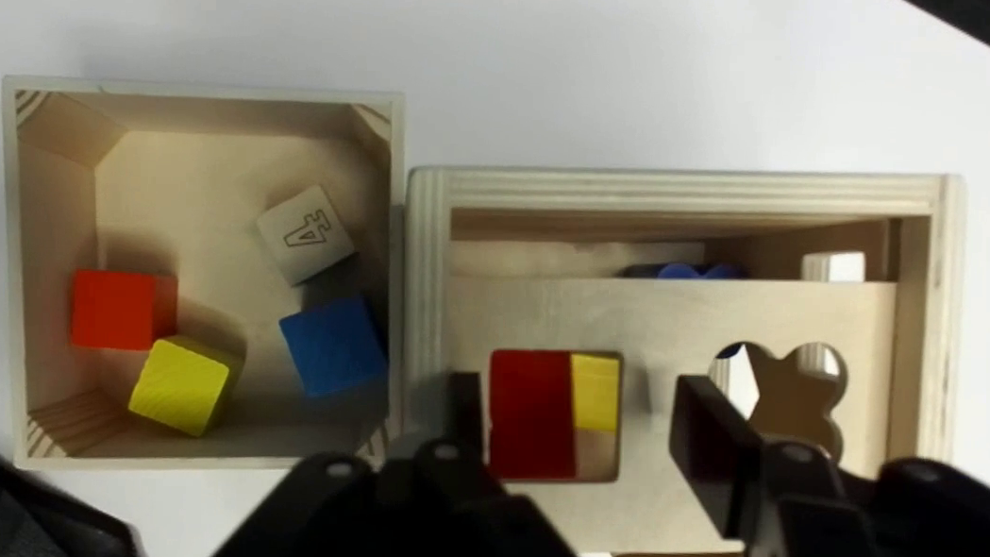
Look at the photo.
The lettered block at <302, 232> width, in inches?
About 1.2 in
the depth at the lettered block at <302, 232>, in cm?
About 28.4 cm
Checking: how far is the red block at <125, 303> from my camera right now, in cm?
About 26.2 cm
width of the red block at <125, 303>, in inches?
About 1.5 in
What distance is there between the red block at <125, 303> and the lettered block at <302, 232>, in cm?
About 7.2 cm
